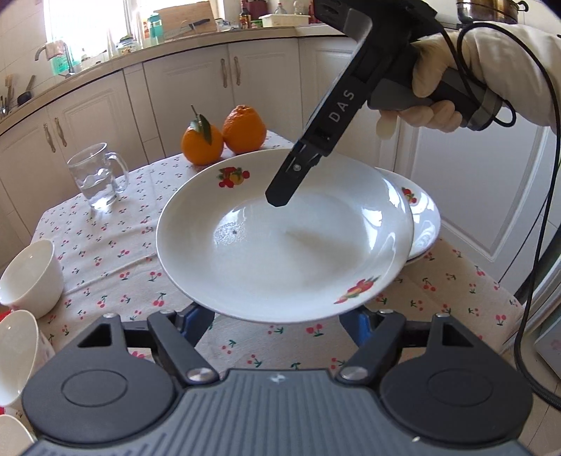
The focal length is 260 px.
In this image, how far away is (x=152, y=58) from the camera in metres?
0.78

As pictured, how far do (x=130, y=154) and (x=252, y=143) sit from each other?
2.773 feet

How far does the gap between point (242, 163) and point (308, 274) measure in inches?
4.67

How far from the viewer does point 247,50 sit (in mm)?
981

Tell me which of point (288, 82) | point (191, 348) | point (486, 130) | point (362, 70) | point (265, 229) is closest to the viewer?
point (191, 348)

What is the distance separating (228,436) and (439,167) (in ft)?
3.14

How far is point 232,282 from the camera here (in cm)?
15.9

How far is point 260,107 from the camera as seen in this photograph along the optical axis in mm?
1200

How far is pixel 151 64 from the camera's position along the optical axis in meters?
0.82

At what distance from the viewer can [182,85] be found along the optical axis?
951 mm

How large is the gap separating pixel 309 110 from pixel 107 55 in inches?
47.70

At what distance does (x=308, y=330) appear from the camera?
0.677ft

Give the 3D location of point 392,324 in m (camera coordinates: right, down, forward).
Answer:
(0.042, 0.033, 0.086)

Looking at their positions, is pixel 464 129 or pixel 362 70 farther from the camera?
pixel 464 129

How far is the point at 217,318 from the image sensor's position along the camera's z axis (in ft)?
0.72

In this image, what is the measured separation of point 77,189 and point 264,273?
4.005 feet

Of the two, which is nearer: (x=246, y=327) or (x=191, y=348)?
(x=191, y=348)

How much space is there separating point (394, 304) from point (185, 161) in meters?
0.44

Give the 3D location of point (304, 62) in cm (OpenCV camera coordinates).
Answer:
(13.7, -87.2, 110.9)

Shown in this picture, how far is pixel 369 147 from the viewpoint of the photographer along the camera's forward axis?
3.352 feet

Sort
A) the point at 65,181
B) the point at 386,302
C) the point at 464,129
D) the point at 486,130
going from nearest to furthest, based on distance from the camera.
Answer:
1. the point at 386,302
2. the point at 486,130
3. the point at 464,129
4. the point at 65,181

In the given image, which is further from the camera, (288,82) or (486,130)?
(288,82)

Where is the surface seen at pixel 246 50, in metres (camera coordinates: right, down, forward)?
(-0.145, -0.853, 0.981)
